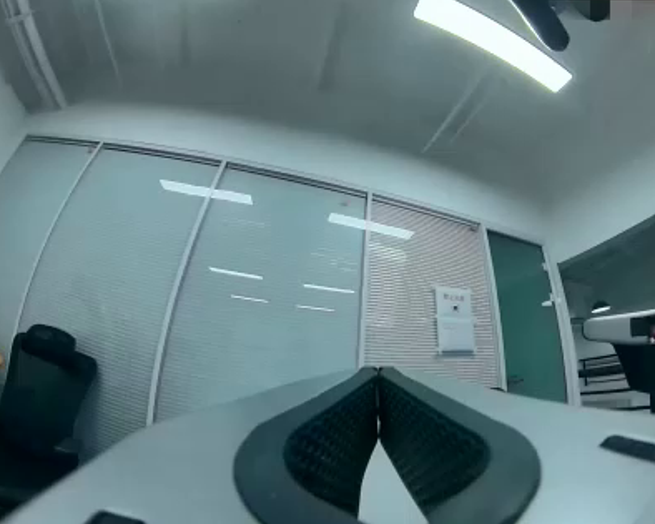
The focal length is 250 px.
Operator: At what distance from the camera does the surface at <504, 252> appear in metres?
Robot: Around 1.97 meters
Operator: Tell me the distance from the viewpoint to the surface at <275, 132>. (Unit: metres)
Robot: Around 1.97 meters
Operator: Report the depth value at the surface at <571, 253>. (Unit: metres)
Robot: Around 1.91 meters
